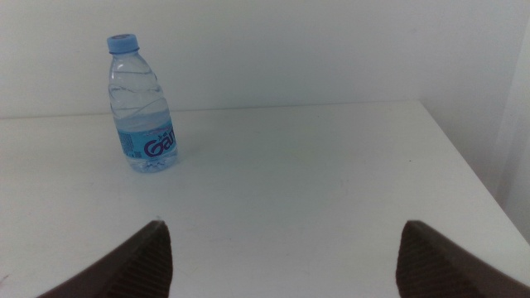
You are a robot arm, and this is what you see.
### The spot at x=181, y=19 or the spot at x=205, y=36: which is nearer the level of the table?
The spot at x=205, y=36.

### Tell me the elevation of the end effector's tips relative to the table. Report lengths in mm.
Approx. 172 millimeters.

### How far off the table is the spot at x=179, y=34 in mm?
Approx. 127 millimeters.

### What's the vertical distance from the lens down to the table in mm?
Approx. 258 millimeters.

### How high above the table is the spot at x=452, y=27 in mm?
Approx. 123 millimeters.

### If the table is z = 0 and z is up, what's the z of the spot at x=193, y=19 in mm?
Approx. 148 millimeters.

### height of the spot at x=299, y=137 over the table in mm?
Approx. 0 millimeters.

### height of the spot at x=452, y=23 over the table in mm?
Approx. 129 millimeters.

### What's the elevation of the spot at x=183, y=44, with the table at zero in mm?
Approx. 111 millimeters.

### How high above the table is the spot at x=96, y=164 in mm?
Approx. 0 millimeters.

